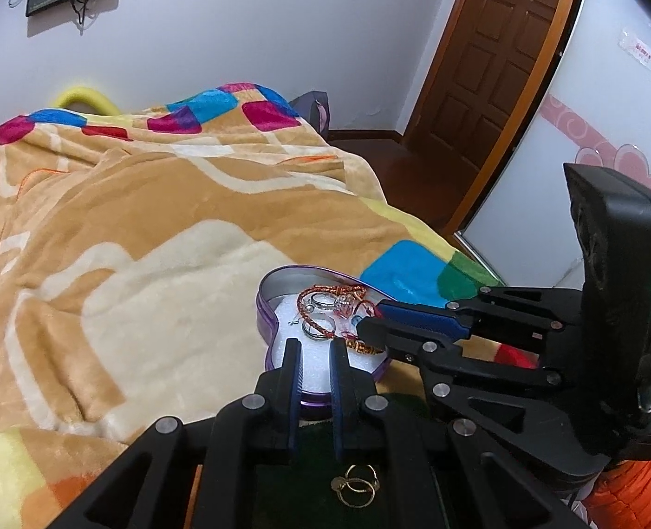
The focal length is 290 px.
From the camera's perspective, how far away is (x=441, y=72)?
4.951 ft

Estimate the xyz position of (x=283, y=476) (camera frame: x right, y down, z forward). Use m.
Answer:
(-0.023, 0.115, 0.123)

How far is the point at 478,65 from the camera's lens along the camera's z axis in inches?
49.72

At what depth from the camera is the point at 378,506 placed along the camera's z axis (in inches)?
4.56

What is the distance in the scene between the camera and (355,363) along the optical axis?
15.7 cm

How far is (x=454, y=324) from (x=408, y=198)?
4.911 feet

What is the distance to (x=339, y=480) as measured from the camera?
0.12m

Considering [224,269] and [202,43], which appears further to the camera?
[202,43]

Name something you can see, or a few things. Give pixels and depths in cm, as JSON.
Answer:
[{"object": "brown panelled door", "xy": [490, 69], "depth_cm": 121.4}]

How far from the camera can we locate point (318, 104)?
122.6 centimetres

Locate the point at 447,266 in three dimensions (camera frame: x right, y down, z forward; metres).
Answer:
(0.129, 0.001, 0.283)

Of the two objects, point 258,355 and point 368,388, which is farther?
point 258,355

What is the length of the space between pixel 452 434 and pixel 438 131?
6.796ft

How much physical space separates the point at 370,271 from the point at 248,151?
0.37 meters

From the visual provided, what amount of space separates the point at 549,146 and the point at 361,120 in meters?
1.31

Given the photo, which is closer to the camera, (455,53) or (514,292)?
(514,292)

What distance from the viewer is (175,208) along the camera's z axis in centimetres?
22.4

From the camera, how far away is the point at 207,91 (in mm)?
562
